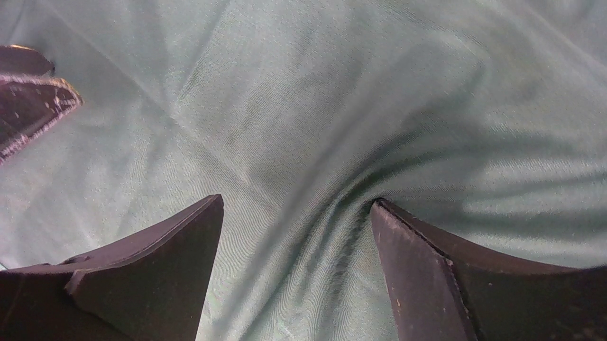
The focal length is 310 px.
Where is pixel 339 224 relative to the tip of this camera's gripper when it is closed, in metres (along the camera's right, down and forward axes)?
(0.021, 0.011, 0.010)

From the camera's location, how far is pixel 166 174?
0.611ft

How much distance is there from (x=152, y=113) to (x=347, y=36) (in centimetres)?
11.8

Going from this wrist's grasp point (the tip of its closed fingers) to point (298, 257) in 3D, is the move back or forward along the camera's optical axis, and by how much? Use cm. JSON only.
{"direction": "forward", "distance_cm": 2.3}

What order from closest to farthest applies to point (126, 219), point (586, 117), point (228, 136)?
point (586, 117), point (228, 136), point (126, 219)

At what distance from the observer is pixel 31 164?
225 millimetres

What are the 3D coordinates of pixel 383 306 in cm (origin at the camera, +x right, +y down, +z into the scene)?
(4.6, 7.5, 16.6)

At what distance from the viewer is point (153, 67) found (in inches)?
6.60

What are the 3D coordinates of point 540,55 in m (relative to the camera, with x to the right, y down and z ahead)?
(0.090, -0.043, 0.114)

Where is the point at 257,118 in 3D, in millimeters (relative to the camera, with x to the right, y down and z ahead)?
(-22, -26, 157)

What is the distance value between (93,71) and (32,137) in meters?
0.080

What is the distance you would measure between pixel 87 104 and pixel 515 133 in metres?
0.233

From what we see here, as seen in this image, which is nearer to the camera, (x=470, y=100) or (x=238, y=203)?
(x=470, y=100)

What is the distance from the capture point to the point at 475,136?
12.8cm

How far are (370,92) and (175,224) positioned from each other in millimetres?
97

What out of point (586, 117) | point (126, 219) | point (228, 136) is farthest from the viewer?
point (126, 219)

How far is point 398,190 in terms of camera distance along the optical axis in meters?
0.145

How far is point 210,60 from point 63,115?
0.395 feet

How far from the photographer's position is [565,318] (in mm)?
46

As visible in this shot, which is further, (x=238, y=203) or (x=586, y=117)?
(x=238, y=203)

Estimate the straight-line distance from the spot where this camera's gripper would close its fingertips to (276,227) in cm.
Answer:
3.0

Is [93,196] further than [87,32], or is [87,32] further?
[93,196]

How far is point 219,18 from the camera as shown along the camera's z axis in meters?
0.148

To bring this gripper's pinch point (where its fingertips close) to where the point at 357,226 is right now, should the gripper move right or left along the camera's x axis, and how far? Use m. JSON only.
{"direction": "right", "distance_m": 0.030}

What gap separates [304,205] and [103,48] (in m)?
0.146

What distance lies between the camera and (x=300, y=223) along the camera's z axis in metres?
0.166

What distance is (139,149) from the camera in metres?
0.187
